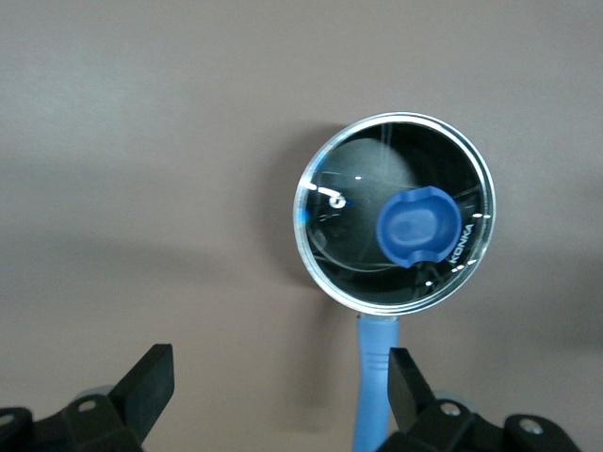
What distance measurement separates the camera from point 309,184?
295mm

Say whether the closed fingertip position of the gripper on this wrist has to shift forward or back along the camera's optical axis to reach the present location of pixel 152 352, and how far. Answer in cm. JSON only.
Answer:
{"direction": "back", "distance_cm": 2.4}

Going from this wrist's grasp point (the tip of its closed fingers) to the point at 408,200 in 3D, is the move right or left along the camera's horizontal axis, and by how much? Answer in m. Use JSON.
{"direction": "right", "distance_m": 0.083}

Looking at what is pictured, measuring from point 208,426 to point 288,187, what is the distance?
28.9cm

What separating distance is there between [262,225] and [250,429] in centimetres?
24.2

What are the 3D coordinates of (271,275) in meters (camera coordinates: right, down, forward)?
(-0.035, 0.049, 0.395)

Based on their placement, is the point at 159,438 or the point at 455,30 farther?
the point at 159,438

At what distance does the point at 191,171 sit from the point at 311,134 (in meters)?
0.13

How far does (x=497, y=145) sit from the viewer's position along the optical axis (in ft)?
1.27

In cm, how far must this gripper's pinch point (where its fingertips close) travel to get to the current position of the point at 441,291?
20.7

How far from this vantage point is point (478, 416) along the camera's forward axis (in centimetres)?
10.5

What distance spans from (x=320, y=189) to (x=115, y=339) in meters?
0.28

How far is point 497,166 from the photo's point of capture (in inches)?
15.42

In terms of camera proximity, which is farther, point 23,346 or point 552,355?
point 552,355

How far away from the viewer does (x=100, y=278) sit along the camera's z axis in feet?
1.25

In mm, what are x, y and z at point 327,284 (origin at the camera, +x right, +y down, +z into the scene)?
(19, 46, 309)

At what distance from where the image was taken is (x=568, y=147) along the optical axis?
1.292 feet

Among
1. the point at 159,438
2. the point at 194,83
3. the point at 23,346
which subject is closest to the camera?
the point at 194,83

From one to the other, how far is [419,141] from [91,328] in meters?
0.39

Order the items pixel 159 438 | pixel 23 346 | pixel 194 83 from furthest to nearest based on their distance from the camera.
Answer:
1. pixel 159 438
2. pixel 23 346
3. pixel 194 83

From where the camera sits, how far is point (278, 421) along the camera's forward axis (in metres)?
0.42

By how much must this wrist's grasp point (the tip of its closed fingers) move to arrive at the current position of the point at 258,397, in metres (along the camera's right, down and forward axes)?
(-0.042, 0.131, 0.254)

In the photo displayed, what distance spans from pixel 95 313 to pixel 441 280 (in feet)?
1.16

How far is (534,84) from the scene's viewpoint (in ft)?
1.25

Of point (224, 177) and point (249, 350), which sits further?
point (249, 350)

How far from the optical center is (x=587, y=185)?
0.40 m

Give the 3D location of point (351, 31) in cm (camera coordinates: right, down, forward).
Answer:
(4.7, -19.6, 35.9)
